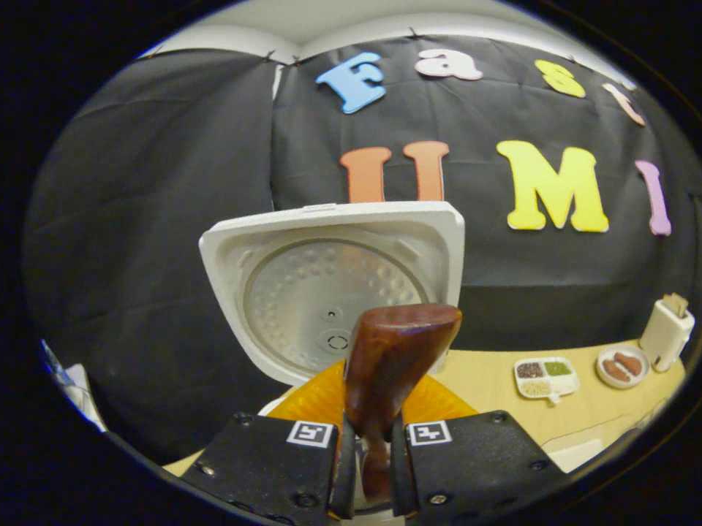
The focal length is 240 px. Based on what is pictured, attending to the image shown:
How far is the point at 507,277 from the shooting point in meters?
0.54

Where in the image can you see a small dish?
[620,366]

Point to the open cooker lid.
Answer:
(330,278)

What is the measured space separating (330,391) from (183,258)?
721 millimetres

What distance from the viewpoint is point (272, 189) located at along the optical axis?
2.521 ft

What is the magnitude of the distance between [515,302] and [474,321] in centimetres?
13.3

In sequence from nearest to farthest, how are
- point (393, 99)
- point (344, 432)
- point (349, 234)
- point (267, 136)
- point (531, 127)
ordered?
point (344, 432)
point (349, 234)
point (531, 127)
point (393, 99)
point (267, 136)

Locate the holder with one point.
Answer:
(666, 332)

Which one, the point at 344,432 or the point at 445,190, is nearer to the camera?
the point at 344,432

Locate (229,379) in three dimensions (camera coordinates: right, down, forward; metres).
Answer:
(-0.416, 0.435, 0.617)

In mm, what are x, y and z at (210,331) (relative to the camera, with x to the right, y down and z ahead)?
(-445, 236, 608)

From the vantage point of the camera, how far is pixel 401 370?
62 millimetres

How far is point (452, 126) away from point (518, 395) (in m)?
0.81

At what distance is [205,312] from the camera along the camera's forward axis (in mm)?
602

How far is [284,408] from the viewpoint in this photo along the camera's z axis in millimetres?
81

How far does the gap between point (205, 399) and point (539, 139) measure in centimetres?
141.3

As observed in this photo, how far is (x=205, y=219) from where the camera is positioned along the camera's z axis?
0.59 metres

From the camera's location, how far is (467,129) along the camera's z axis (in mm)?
524

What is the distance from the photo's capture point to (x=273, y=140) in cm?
75.4
